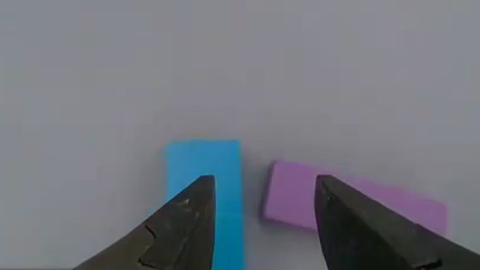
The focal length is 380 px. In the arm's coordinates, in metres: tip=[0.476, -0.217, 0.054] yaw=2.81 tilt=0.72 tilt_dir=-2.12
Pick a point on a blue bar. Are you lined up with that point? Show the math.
Blue bar: pixel (227, 210)
Going straight down, the gripper lands at: (243, 213)
Gap right in the picture ~ -0.005 m
Gap up in the picture ~ 0.000 m
Picture right, in the arm's axes = (cos(yaw), sin(yaw)) = (cos(2.81), sin(2.81)) = (-0.946, 0.326)
Picture up, in the arm's axes = (-sin(yaw), cos(yaw)) = (-0.326, -0.946)
Move = gap right * picture right + gap up * picture up = -0.005 * (-0.946, 0.326) + 0.000 * (-0.326, -0.946) = (0.005, -0.002) m
Target = tip + move = (0.476, -0.217) + (0.005, -0.002) = (0.481, -0.219) m
Distance to move = sqrt(0.005**2 + (-0.002)**2) = 0.005 m
Lined up (within 0.02 m)? 0.005 < 0.02, so yes
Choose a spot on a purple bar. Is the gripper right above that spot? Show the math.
Purple bar: pixel (296, 194)
Going straight down, the gripper lands at: (243, 213)
Gap right in the picture ~ 0.020 m
Gap up in the picture ~ 0.007 m
Picture right, in the arm's axes = (cos(yaw), sin(yaw)) = (cos(2.81), sin(2.81)) = (-0.946, 0.326)
Picture up, in the arm's axes = (-sin(yaw), cos(yaw)) = (-0.326, -0.946)
Move = gap right * picture right + gap up * picture up = 0.020 * (-0.946, 0.326) + 0.007 * (-0.326, -0.946) = (-0.021, 0.000) m
Target = tip + move = (0.476, -0.217) + (-0.021, 0.000) = (0.455, -0.217) m
Distance to move = sqrt((-0.021)**2 + 0.000**2) = 0.021 m
Lined up (within 0.02 m)? 0.021 >= 0.02, so no
